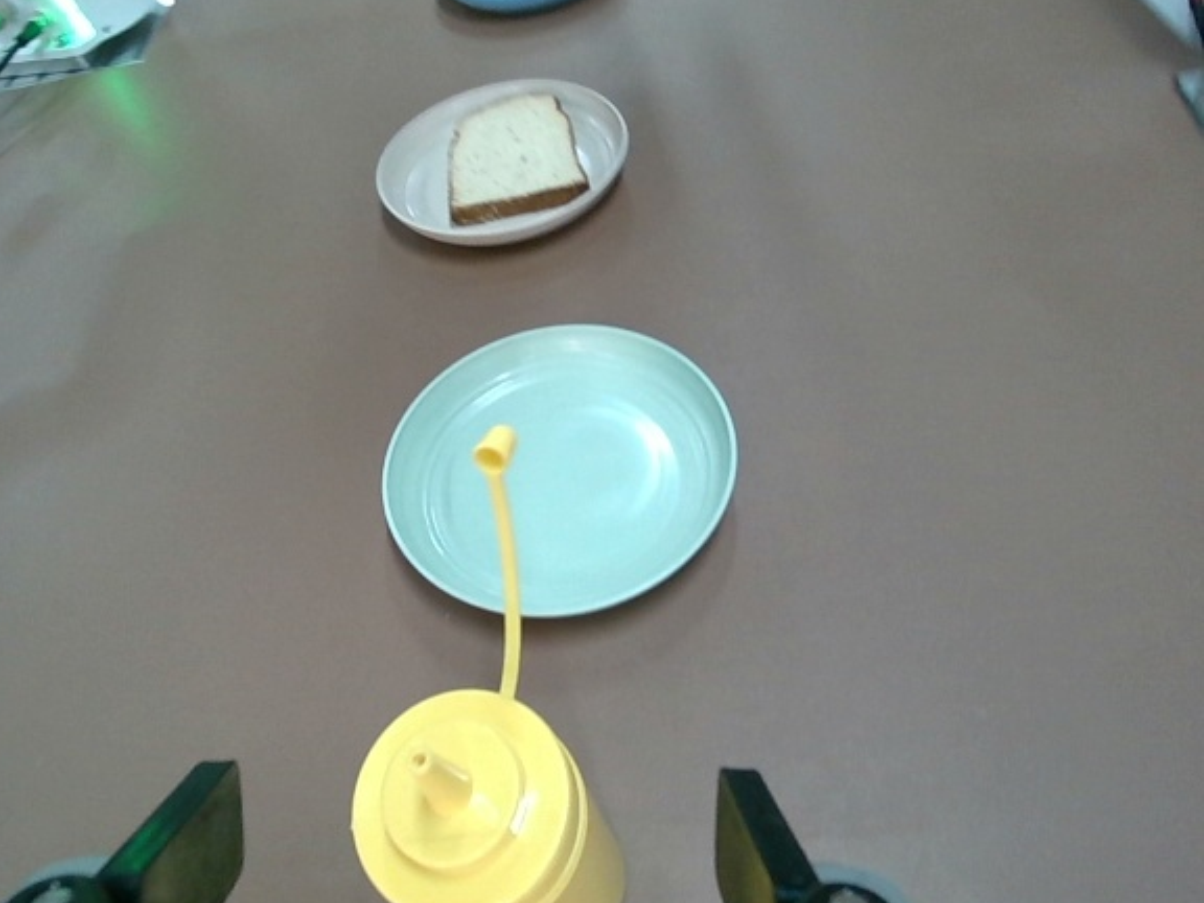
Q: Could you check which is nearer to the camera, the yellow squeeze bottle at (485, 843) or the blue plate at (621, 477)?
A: The yellow squeeze bottle
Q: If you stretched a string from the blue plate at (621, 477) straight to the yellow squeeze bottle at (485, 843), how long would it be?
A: About 0.282 m
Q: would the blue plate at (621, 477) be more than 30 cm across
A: No
